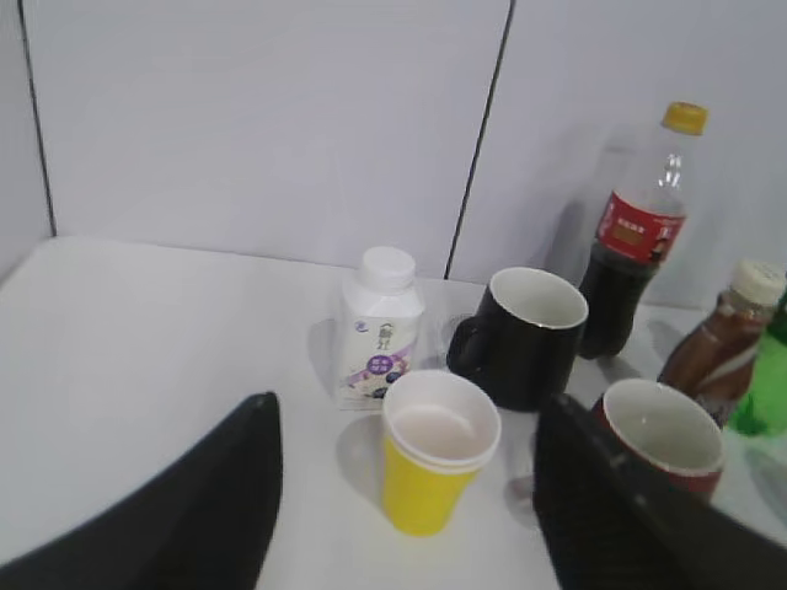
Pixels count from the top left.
**What's the offset between my fingertips and the yellow cup, per axis of my own frame? Use m.**
right by 0.021m; down by 0.145m; forward by 0.174m

